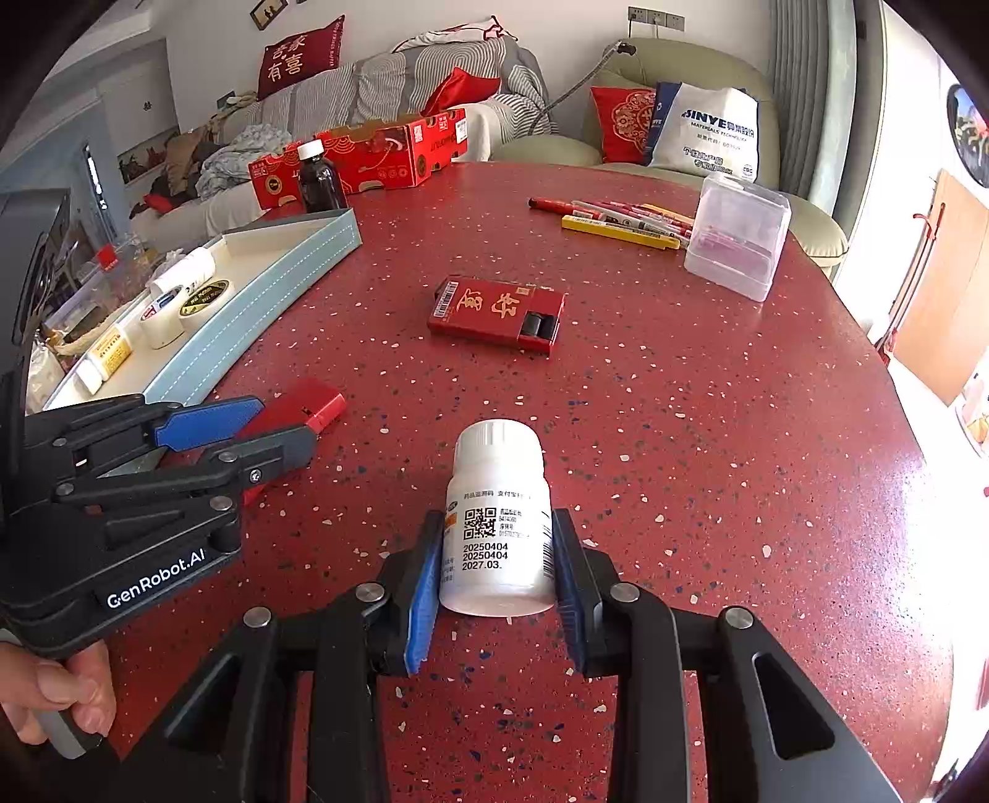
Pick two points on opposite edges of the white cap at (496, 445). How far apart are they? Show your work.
True size ≈ 2.7 cm
Opposite edges: (456, 444), (541, 448)
Apparent size = sqrt((541 - 456)^2 + (448 - 444)^2) = 85 px
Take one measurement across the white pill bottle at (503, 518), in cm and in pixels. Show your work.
True size ≈ 2.9 cm
Opposite edges: (445, 518), (550, 518)
Apparent size = 550 - 445 = 105 px
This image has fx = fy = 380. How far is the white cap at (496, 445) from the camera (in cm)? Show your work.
Depth = focal length * true size / apparent size = 380 * 2.7 / 85 = 12.1 cm
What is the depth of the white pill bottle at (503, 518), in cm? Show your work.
Depth = focal length * true size / apparent size = 380 * 2.9 / 105 = 10.5 cm
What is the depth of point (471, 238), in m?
0.286
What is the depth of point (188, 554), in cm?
6.8
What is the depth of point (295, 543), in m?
0.125
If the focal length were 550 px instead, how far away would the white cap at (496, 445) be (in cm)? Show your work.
Depth = focal length * true size / apparent size = 550 * 2.7 / 85 = 17.5 cm
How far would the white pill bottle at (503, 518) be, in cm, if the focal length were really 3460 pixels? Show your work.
Depth = focal length * true size / apparent size = 3460 * 2.9 / 105 = 95.6 cm
